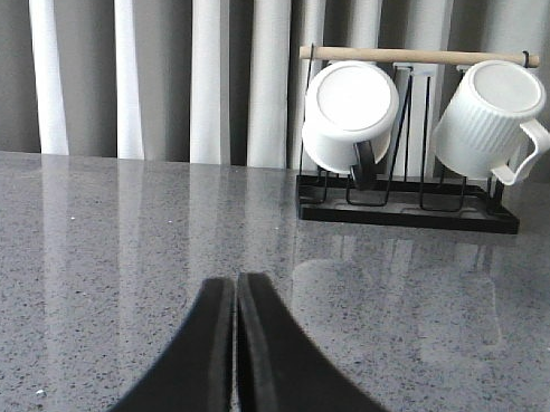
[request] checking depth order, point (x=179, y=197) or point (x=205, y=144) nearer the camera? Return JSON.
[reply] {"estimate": "point (x=179, y=197)"}
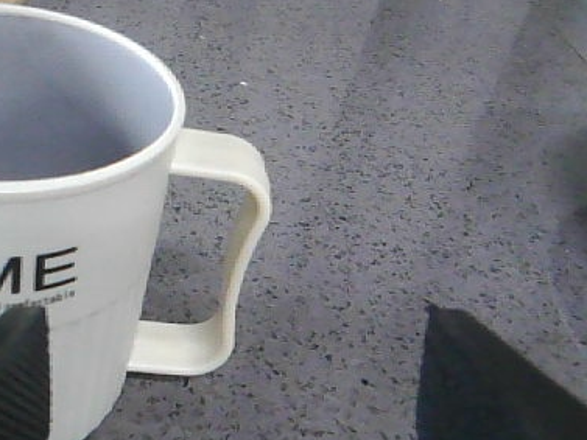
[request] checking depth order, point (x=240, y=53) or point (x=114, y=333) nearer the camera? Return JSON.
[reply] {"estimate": "point (x=114, y=333)"}
